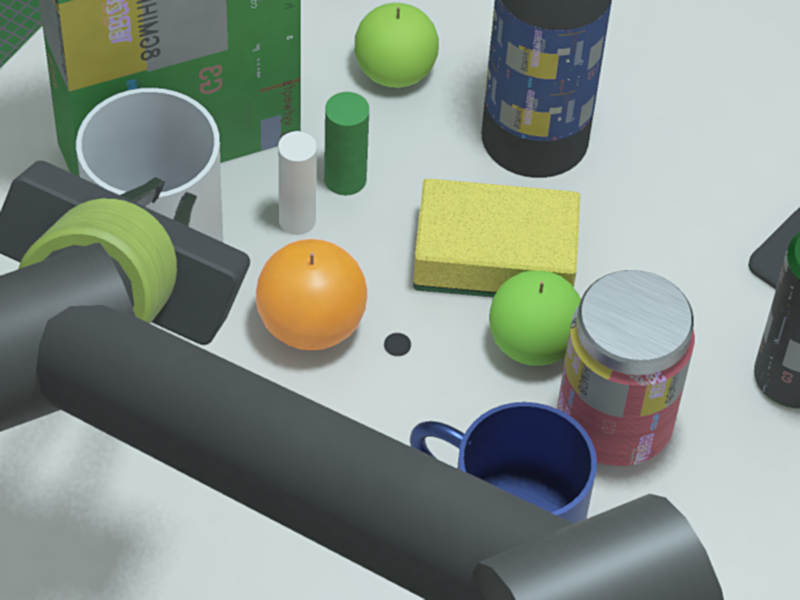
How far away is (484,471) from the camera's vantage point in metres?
1.438

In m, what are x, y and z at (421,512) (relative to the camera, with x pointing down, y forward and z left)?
(0.084, 0.917, -0.009)

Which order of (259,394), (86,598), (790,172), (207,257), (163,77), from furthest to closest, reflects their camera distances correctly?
(790,172) > (163,77) > (86,598) > (207,257) > (259,394)

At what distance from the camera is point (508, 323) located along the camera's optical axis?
57.66 inches

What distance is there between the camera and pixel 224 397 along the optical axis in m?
0.989

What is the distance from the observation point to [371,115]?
5.316 feet

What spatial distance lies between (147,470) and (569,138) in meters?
0.369

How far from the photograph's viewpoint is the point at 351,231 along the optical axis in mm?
1560

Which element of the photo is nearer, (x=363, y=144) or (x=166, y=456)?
(x=166, y=456)

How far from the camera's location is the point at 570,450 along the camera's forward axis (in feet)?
4.605

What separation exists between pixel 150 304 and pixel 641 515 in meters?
0.354

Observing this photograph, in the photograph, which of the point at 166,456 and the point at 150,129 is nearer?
the point at 166,456

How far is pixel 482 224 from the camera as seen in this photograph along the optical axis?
4.988ft

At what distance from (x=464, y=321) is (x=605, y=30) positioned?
0.693ft

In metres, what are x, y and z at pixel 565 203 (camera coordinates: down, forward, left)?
(-0.064, 1.533, -0.110)

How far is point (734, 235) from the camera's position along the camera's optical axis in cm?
157.0

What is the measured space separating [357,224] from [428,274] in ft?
0.248
